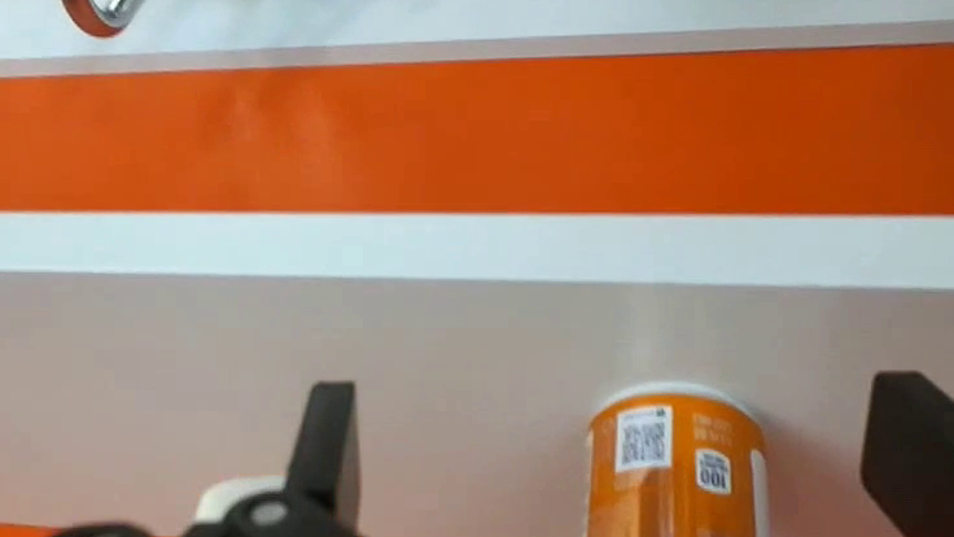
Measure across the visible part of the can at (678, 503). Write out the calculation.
Physical size ≈ 5.3 cm
Opposite edges: (587, 507), (767, 500)
Size in the image = √((767 - 587)² + (507 - 500)²) = 180 px
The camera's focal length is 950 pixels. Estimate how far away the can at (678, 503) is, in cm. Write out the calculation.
Distance = focal length × physical size / size in the image = 950 × 5.3 / 180 = 28.0 cm
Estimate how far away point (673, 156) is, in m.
0.610
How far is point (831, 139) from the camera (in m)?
0.600
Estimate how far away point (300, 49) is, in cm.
72.7
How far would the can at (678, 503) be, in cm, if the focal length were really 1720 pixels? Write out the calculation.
Distance = focal length × physical size / size in the image = 1720 × 5.3 / 180 = 50.6 cm
